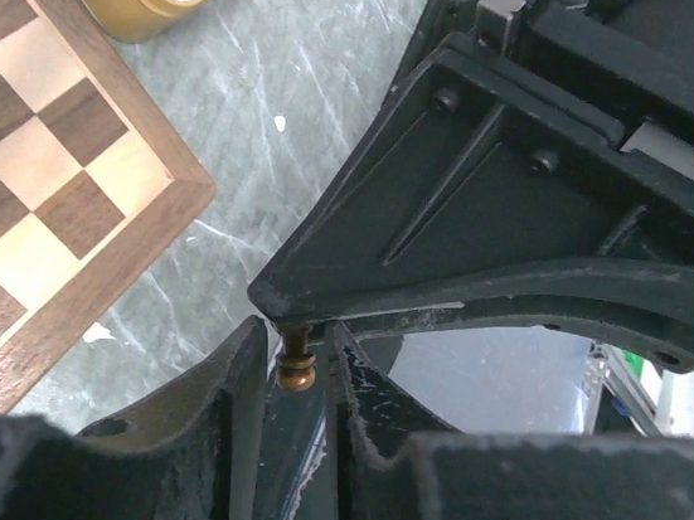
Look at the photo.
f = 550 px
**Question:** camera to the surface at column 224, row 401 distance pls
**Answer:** Approx. 8.7 centimetres.

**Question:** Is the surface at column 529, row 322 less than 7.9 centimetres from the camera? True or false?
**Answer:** False.

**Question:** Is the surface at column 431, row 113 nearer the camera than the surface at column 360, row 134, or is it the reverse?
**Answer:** The surface at column 431, row 113.

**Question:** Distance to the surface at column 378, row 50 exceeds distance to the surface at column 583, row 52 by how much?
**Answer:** Approx. 30.7 centimetres.

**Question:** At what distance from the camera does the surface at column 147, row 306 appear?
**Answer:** Approx. 29.3 centimetres.

